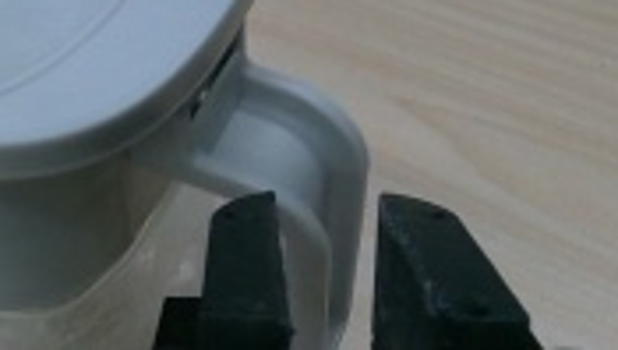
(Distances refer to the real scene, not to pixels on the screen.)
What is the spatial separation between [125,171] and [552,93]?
18.5cm

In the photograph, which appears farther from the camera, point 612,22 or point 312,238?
point 612,22

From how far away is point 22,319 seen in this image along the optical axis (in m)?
0.124

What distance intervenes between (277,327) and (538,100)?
19.7 centimetres

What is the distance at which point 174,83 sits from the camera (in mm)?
91

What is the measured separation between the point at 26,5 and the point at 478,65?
0.618 ft

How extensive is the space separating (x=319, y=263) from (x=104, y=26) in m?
0.041

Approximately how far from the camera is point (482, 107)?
24.9 centimetres

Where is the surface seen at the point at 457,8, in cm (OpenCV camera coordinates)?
(5.1, -5.8, 27.5)

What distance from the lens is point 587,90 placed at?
0.844ft

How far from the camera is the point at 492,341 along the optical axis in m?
0.076

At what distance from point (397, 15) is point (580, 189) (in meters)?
0.086

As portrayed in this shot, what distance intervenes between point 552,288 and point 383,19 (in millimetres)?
110

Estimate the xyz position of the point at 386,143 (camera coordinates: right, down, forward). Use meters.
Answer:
(0.023, -0.009, 0.236)

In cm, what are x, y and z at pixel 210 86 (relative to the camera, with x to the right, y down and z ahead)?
(-1.4, -1.2, 10.9)

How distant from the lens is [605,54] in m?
0.268

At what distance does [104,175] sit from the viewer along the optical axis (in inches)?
3.91

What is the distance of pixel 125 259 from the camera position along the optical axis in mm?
107

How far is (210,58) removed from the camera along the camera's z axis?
0.096m
